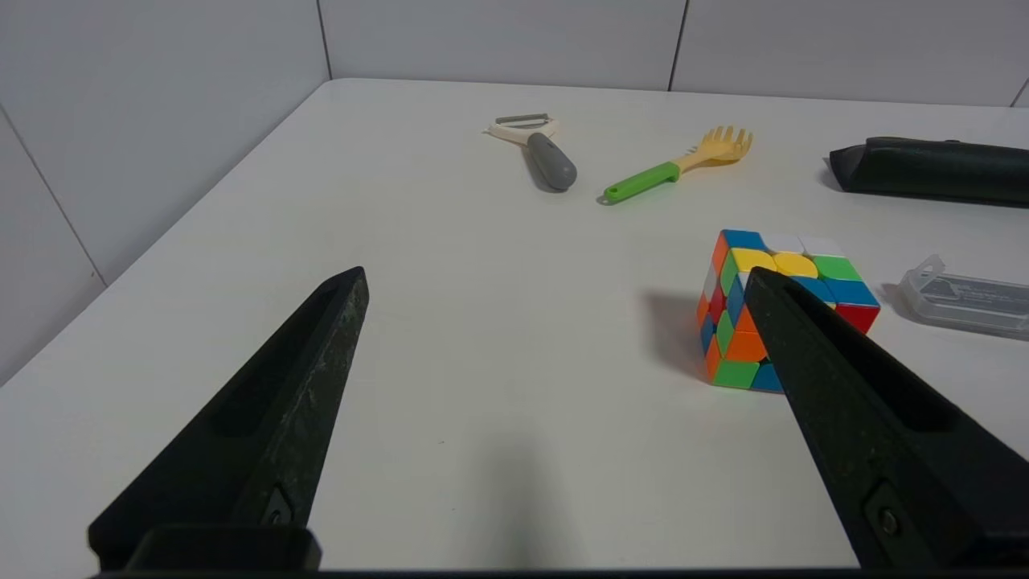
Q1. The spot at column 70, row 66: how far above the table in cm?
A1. 10.9

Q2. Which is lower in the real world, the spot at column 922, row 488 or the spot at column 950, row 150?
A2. spot at column 950, row 150

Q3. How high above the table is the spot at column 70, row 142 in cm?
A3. 7.3

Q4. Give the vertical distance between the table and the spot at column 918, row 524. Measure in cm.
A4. 14.7

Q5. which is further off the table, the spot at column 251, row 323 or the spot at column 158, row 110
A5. spot at column 158, row 110

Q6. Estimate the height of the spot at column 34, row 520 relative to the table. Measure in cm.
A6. 0.0

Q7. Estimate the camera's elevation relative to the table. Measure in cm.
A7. 21.6

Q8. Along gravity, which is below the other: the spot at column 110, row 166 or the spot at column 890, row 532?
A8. spot at column 110, row 166

